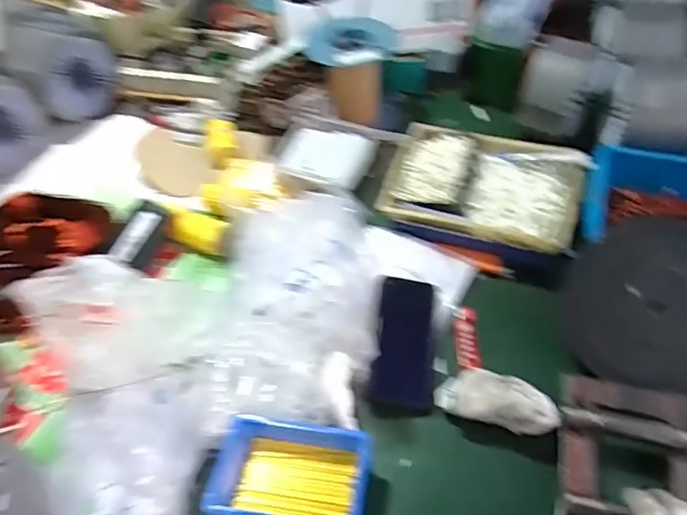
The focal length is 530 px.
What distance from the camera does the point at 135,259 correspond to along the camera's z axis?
0.78 meters

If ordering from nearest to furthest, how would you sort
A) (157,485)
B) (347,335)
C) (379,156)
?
(157,485) < (347,335) < (379,156)

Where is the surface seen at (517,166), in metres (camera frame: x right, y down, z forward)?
(0.259, -0.135, 0.778)

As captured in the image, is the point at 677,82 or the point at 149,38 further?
the point at 149,38

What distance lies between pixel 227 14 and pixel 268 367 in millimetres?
835

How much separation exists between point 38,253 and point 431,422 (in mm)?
592

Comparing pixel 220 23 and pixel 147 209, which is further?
pixel 220 23

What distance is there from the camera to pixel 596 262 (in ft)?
2.03

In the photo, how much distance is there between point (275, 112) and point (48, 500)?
0.68 metres

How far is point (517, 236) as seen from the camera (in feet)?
2.29

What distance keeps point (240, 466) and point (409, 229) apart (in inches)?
14.68

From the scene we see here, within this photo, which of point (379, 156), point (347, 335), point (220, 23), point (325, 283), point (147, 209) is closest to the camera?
point (347, 335)

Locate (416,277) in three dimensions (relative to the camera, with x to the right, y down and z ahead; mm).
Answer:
(100, 27, 726)

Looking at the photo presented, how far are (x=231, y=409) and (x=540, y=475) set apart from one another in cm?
33.2

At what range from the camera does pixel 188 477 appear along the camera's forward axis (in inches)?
22.39

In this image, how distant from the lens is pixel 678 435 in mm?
524

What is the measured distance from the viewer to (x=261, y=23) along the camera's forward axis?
111.2 centimetres

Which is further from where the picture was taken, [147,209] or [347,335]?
[147,209]

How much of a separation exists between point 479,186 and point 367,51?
0.984 feet

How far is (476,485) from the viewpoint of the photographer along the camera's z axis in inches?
21.84

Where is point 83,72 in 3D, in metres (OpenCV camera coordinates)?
(-0.488, -0.349, 1.030)

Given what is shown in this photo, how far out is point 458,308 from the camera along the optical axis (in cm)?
67.8

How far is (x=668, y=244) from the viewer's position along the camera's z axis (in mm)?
563
